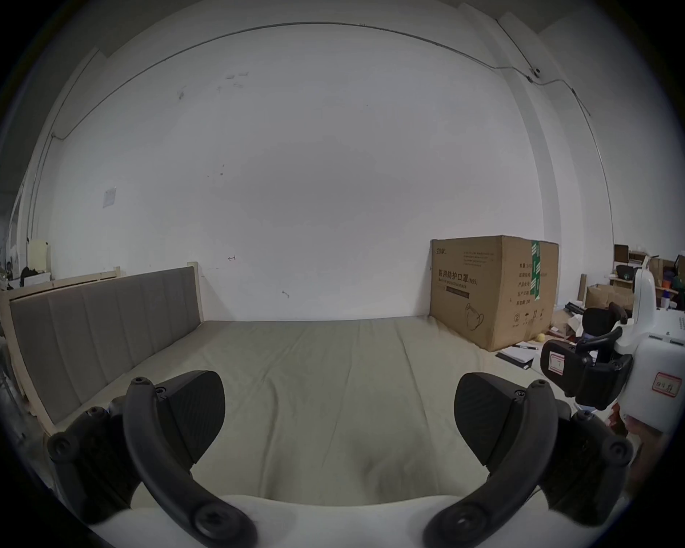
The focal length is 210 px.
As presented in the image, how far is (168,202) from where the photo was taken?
1.04m

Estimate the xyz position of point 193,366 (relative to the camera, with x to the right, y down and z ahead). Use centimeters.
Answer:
(-56.7, 35.2, 60.0)

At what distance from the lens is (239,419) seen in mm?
396

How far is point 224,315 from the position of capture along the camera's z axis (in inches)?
46.16

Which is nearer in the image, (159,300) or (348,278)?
(159,300)

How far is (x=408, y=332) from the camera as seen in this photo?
1001 millimetres

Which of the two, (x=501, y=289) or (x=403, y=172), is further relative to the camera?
(x=403, y=172)

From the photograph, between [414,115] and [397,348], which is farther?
[414,115]

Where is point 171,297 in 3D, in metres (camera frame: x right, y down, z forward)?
(-0.876, 0.120, 0.814)

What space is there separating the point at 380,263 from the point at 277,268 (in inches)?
24.47

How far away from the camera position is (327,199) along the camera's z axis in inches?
46.09

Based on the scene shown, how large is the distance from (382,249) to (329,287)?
1.294ft

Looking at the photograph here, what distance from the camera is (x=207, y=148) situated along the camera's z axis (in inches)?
40.86

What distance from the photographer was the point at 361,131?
3.741 ft

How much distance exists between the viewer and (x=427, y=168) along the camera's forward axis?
47.56 inches

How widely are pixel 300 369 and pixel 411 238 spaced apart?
0.99 metres

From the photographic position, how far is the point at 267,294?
119.2cm

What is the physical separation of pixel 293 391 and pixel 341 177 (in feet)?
3.71

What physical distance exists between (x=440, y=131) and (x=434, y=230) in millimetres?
783

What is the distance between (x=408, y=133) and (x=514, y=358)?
1445 mm

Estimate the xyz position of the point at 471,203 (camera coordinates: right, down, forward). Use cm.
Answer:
(93.9, -51.3, 126.1)
